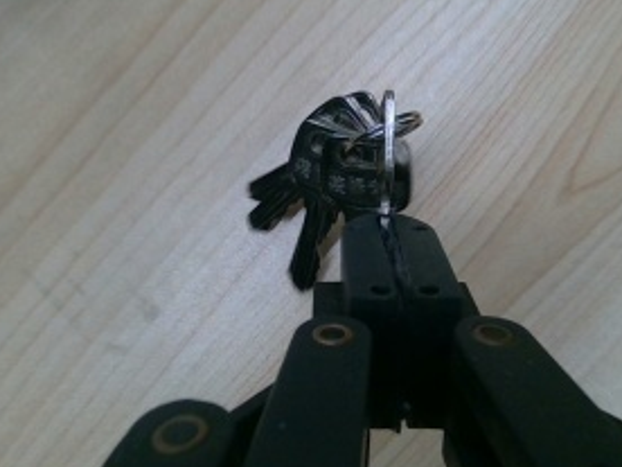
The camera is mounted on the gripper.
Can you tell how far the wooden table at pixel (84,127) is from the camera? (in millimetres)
161 millimetres
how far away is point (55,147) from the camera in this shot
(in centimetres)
16 centimetres
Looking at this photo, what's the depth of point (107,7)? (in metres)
0.16 metres
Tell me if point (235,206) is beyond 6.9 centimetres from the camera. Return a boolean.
true
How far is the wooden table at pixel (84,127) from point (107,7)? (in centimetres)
4 centimetres
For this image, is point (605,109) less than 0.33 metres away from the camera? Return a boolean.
true
